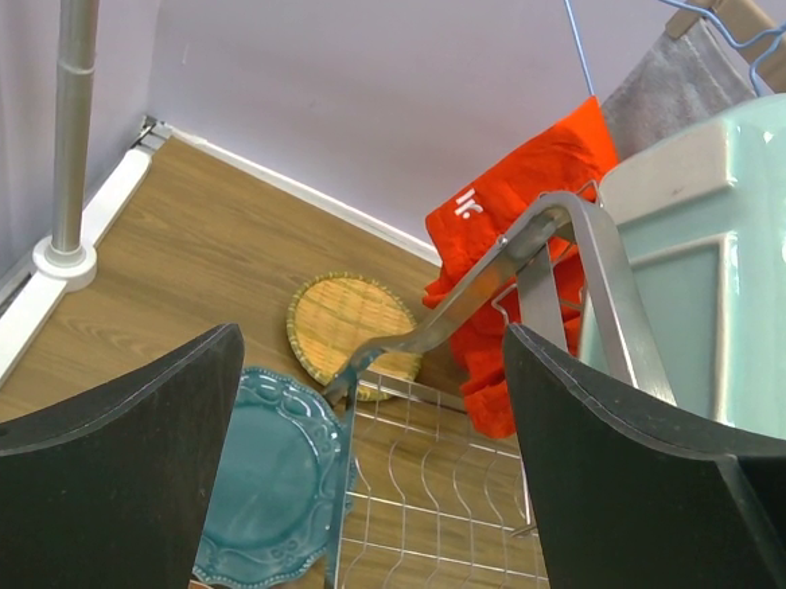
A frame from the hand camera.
Input: What's the spacing between the jaw tips and the orange-red cloth at pixel (572, 152)? No need to be exact. Say it as you would aloud.
Output: Forty centimetres.
Input: How far forward is the grey cloth at pixel (683, 81), measured from the fingertips along where the gripper points? No need to be exact. Say it as you would aloud.
Output: Thirty-four centimetres.
Input: Lateral offset direction of the grey cloth at pixel (683, 81) relative to the TCP: left or right?
Output: Right.
